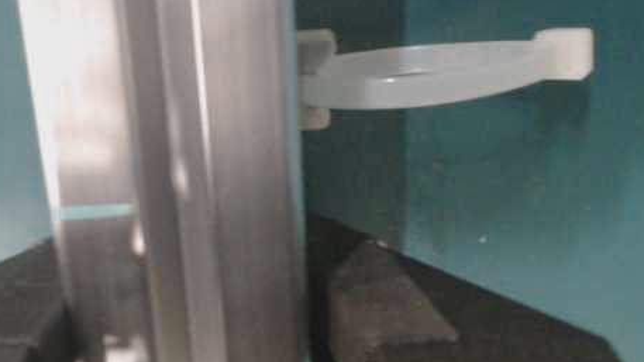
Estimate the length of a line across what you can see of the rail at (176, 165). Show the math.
Actual size ≈ 3.1 cm
Opposite edges: (44, 173), (299, 159)
Size in pixels = √((299 - 44)² + (173 - 159)²) = 255 px
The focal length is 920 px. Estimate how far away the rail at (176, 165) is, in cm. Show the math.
Distance = focal length · actual size / size in pixels = 920 · 3.1 / 255 = 11.2 cm
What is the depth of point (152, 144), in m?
0.112
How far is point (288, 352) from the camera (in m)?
0.120
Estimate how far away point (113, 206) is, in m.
0.113
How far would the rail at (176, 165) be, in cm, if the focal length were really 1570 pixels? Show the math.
Distance = focal length · actual size / size in pixels = 1570 · 3.1 / 255 = 19.1 cm
